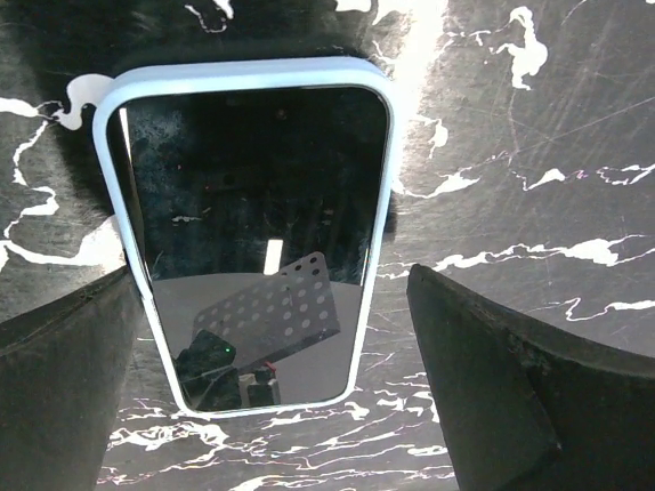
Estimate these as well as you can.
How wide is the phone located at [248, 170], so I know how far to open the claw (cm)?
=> Roughly 7.8 centimetres.
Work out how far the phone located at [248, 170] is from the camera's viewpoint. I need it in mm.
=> Estimated at 121 millimetres.
